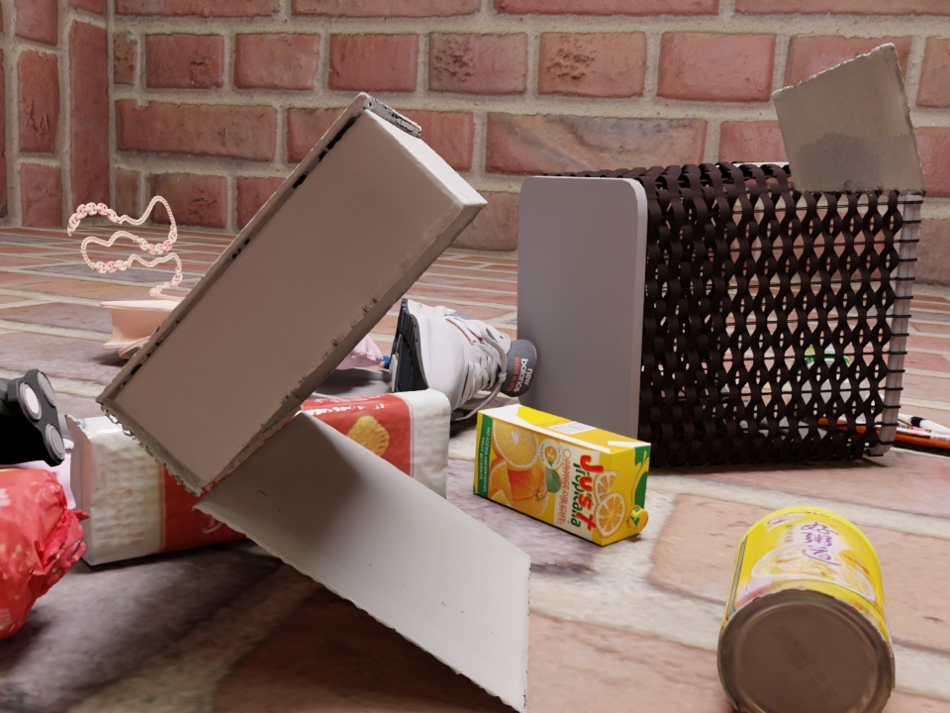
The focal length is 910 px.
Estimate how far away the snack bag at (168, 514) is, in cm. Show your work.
Endpoints: (72, 493), (447, 463)
Real size ≈ 22.2 cm
Size in the image = √((447 − 72)² + (493 − 463)²) = 376 px
Depth = focal length × real size ÷ size in the image = 910 × 22.2 ÷ 376 = 53.7 cm
